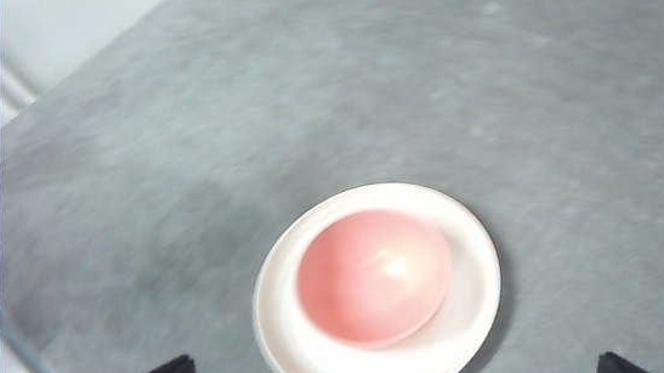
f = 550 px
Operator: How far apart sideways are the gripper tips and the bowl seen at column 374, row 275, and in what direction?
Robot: left: 0.7 in
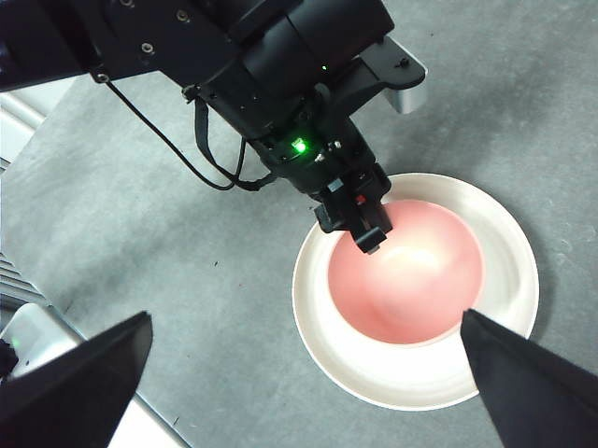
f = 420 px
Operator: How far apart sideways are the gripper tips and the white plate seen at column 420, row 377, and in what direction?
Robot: right: 3.6 in
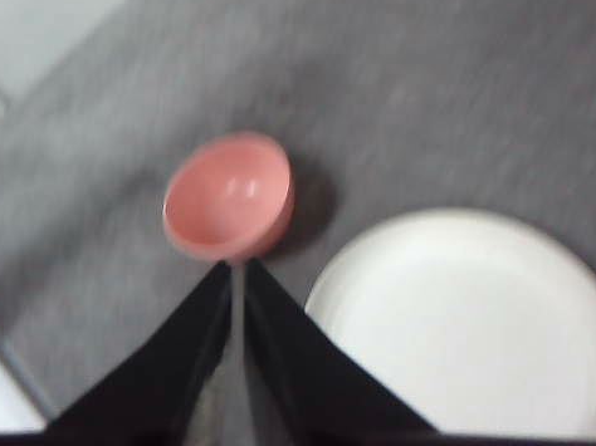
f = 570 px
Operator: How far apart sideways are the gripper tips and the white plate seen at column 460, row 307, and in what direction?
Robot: right: 6.2 in
